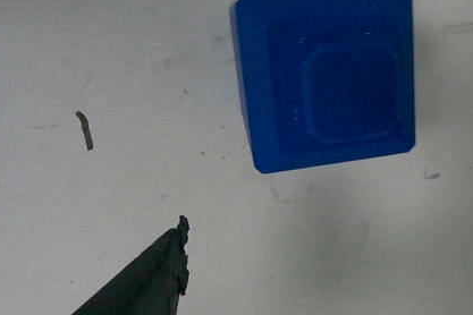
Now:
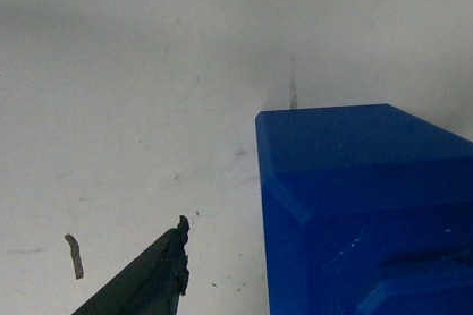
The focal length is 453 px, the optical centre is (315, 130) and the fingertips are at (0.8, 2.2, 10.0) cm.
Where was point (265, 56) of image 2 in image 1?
out of view
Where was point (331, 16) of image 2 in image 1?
out of view
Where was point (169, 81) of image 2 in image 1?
out of view
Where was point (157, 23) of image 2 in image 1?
out of view
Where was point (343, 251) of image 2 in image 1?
[295, 47]
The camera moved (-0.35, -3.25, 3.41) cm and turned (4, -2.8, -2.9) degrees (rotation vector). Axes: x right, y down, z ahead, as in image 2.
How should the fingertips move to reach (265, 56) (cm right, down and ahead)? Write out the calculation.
Same point in image 1: out of view, so can't triangulate
Depth ≈ 14.3 cm
Right of the camera = (x - centre x) · depth / focal length = (265 - 315) · 14.3 / 453 = -1.6 cm
Down from the camera = (y - centre y) · depth / focal length = (56 - 130) · 14.3 / 453 = -2.3 cm
From the fingertips = (right, down, depth) - fingertips = (-1.6, -2.3, 14.3) - (0.8, 2.2, 10.0) = (-2.4, -4.5, 4.3) cm
Would closing now pinch that exact spot? no
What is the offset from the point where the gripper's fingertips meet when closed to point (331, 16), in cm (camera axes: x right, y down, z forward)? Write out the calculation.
Same point in image 1: out of view, so can't triangulate
Depth ≈ 14.5 cm
Right of the camera = (x - centre x) · depth / focal length = (331 - 315) · 14.5 / 453 = 0.5 cm
Down from the camera = (y - centre y) · depth / focal length = (16 - 130) · 14.5 / 453 = -3.6 cm
From the fingertips = (right, down, depth) - fingertips = (0.5, -3.6, 14.5) - (0.8, 2.2, 10.0) = (-0.3, -5.8, 4.5) cm
Would closing now pinch that exact spot? no
